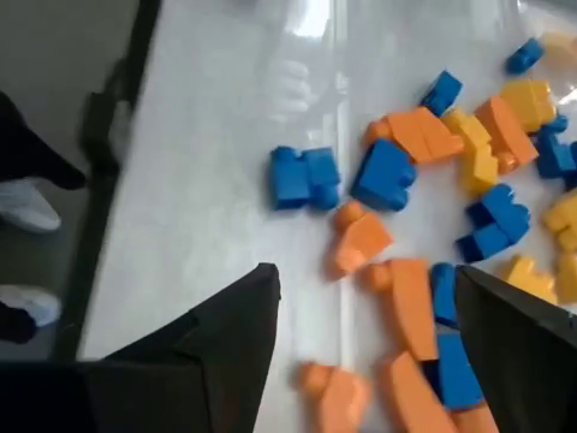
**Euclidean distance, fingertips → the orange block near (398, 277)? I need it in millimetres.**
About 271 mm.

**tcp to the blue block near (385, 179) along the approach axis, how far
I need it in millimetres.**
Close to 297 mm.

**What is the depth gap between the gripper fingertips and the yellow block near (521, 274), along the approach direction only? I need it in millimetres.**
It's 283 mm.

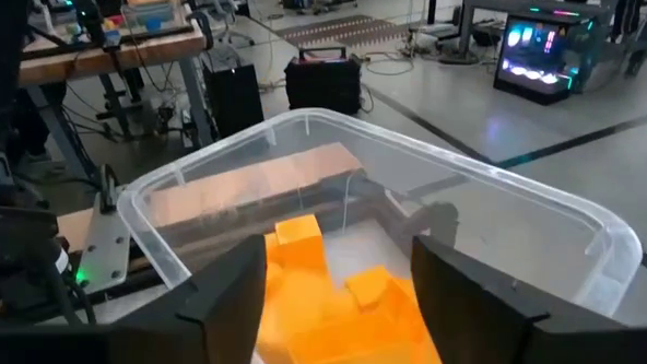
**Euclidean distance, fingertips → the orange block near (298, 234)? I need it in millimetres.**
About 196 mm.

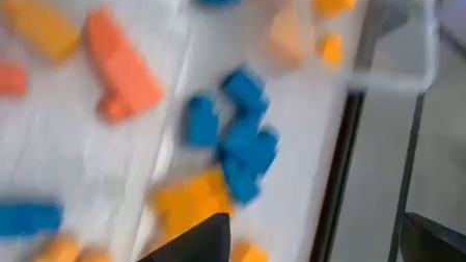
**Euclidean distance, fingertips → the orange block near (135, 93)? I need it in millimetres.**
About 279 mm.

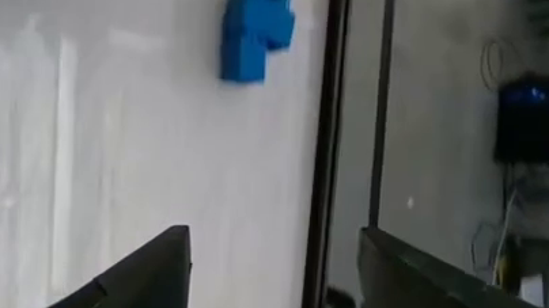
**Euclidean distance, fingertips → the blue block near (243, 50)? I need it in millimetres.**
About 334 mm.

